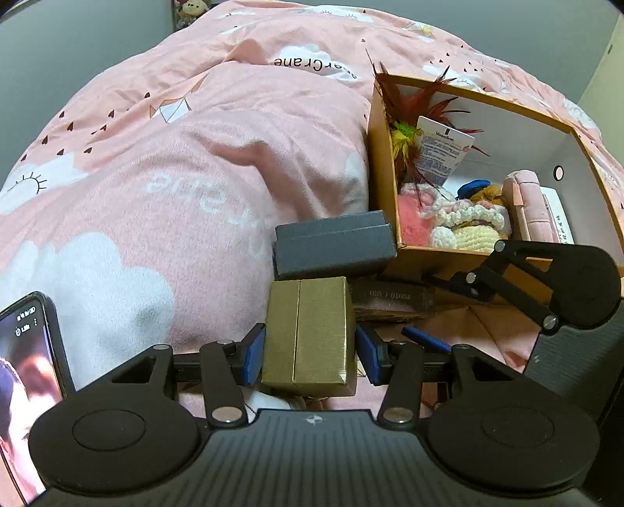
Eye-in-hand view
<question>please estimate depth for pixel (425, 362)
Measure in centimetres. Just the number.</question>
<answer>9.1</answer>
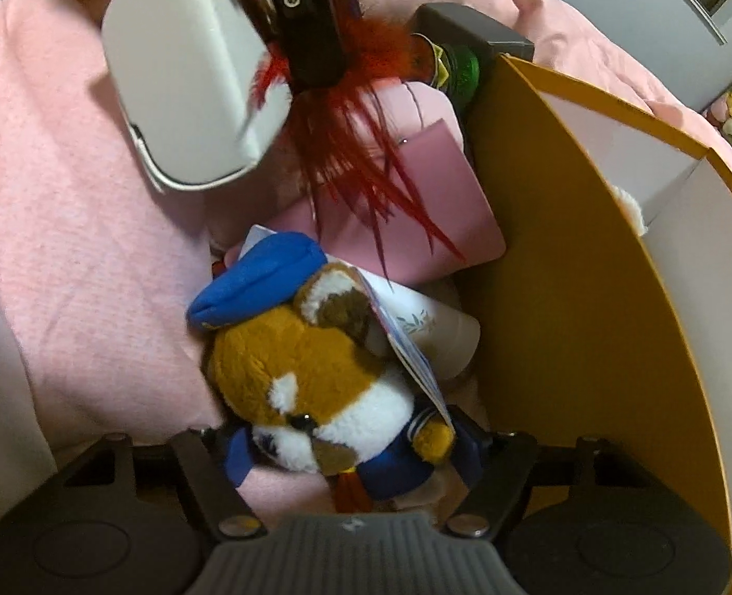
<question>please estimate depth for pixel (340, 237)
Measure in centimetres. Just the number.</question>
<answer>14.4</answer>
